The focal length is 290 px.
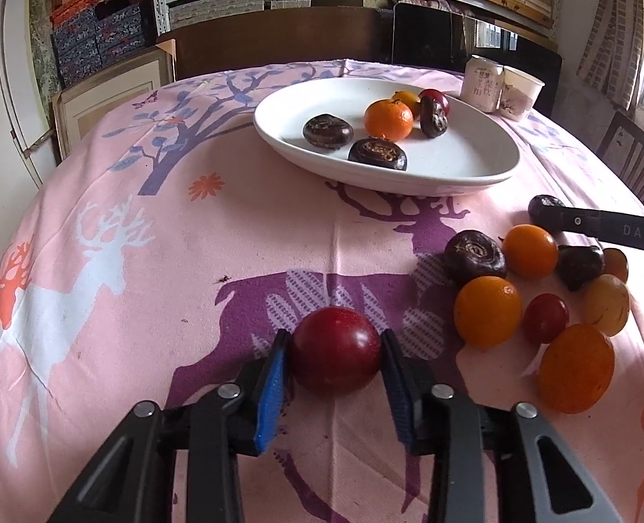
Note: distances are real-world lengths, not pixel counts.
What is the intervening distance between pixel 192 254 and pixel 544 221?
0.860 ft

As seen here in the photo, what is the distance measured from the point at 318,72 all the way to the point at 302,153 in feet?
1.200

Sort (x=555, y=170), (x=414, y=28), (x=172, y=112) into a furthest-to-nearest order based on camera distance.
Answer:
(x=414, y=28), (x=172, y=112), (x=555, y=170)

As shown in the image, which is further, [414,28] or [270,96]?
[414,28]

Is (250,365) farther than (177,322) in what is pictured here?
No

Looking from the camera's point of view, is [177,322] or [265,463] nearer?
[265,463]

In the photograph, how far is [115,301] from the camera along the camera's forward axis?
0.145m

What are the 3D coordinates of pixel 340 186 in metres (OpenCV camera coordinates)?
(0.013, -0.057, 0.212)

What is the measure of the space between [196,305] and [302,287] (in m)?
0.060

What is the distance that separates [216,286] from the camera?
6.08 inches

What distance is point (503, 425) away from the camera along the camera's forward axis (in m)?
0.060

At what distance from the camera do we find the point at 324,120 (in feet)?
0.740

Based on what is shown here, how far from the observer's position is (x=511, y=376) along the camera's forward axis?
117 millimetres

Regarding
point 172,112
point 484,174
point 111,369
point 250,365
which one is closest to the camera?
point 250,365

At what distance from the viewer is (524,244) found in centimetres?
14.5

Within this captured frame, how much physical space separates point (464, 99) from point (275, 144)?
367 millimetres

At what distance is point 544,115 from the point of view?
103.4cm

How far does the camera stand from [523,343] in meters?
0.128

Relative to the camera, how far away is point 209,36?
0.795 metres

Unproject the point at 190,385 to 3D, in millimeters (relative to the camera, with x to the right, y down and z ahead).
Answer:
(-63, 59, 117)

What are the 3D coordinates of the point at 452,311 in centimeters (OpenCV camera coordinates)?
(7.2, 2.7, 14.4)

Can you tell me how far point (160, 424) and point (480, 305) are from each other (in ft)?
0.438

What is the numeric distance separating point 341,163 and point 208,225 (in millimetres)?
98
